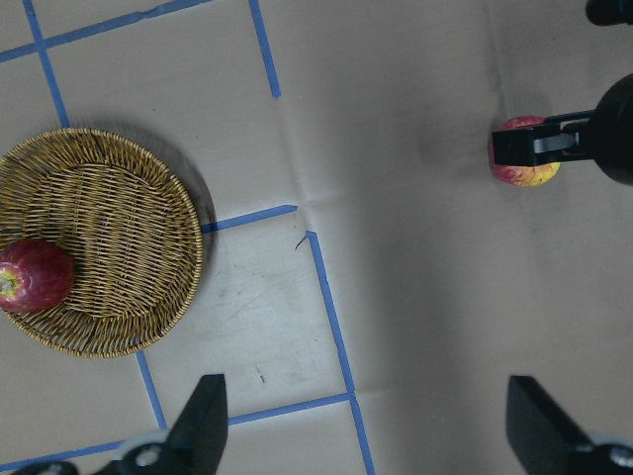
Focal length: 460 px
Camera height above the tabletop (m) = 0.511
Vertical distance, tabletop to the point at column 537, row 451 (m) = 0.405
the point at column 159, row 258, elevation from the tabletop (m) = 0.015
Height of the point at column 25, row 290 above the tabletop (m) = 0.076
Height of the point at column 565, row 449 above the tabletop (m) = 0.418
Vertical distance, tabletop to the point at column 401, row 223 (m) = 0.000
